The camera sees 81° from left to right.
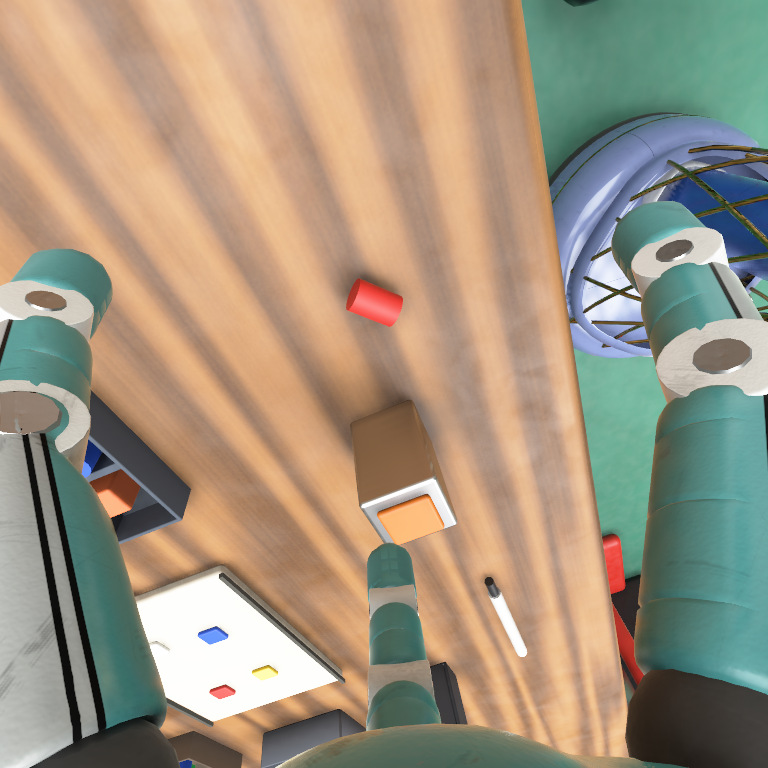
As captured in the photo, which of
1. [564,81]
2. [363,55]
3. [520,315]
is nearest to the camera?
[363,55]

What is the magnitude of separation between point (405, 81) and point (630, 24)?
1.068m

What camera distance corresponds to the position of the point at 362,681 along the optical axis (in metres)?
0.574

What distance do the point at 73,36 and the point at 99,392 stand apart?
0.619 feet

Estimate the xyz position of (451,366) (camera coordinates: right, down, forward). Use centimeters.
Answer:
(4.7, -1.2, 31.2)

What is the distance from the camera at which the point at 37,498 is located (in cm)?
5.7

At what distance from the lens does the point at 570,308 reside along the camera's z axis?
3.468ft

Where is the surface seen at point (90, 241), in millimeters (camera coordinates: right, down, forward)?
(-155, -75, 235)

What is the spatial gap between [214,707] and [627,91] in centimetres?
137.2

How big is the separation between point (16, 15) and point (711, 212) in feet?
2.932

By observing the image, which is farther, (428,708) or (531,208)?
(531,208)

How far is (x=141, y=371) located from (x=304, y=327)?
0.107m

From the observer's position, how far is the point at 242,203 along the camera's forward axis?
23.5cm

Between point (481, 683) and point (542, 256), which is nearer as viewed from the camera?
point (542, 256)

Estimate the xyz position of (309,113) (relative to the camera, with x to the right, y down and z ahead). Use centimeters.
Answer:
(-3.6, -13.1, 21.6)

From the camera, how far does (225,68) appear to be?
20.2cm

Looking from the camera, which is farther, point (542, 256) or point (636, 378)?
point (636, 378)

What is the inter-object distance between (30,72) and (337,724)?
72.1cm

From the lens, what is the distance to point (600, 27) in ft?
3.045

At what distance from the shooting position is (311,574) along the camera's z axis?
429mm

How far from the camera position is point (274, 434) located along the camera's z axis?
32.6 centimetres

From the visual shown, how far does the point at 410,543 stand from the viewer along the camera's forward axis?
1.384 feet

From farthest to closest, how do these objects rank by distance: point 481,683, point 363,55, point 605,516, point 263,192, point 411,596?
point 605,516 → point 481,683 → point 263,192 → point 363,55 → point 411,596
